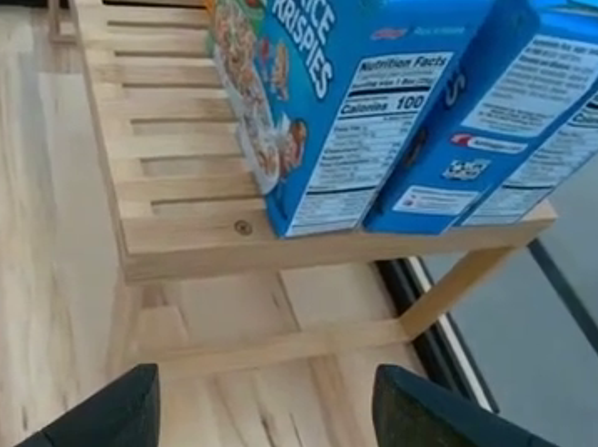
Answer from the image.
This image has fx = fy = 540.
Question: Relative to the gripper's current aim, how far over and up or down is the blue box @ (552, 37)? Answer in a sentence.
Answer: The planar move that aligns the end effector with the blue box @ (552, 37) is 10.0 centimetres to the right and 7.4 centimetres up.

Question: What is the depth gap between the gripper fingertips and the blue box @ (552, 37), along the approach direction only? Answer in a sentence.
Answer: For the fingertips to be even with the blue box @ (552, 37), the arm must advance 10.1 centimetres.

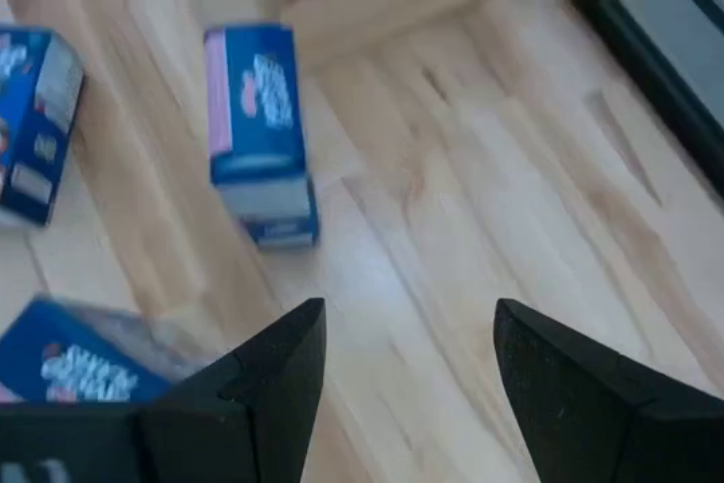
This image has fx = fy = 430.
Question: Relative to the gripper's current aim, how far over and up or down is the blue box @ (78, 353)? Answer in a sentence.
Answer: The planar move that aligns the end effector with the blue box @ (78, 353) is 11.3 centimetres to the left and 3.2 centimetres down.

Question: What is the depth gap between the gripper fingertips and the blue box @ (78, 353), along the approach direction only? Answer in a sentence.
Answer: For the fingertips to be even with the blue box @ (78, 353), the arm must advance 3.0 centimetres.

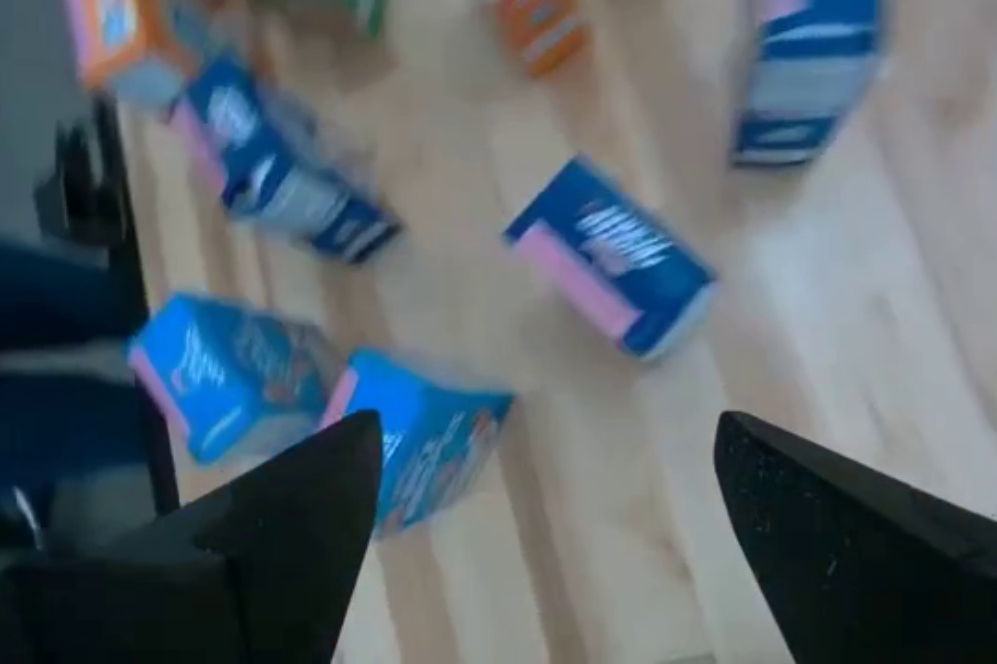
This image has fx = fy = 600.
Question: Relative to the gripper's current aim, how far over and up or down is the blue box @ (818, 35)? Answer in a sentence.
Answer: The planar move that aligns the end effector with the blue box @ (818, 35) is 10.0 centimetres to the right and 8.1 centimetres up.

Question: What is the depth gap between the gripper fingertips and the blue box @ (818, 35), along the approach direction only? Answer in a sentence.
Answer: For the fingertips to be even with the blue box @ (818, 35), the arm must advance 13.2 centimetres.

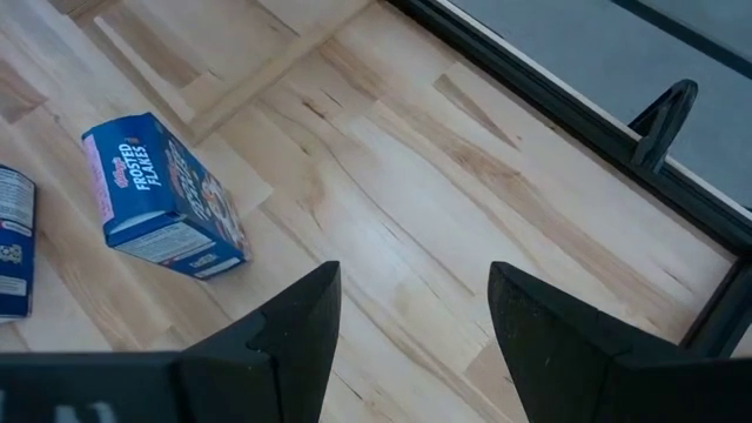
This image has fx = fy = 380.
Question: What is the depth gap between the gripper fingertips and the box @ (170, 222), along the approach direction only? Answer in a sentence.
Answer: For the fingertips to be even with the box @ (170, 222), the arm must advance 9.1 centimetres.

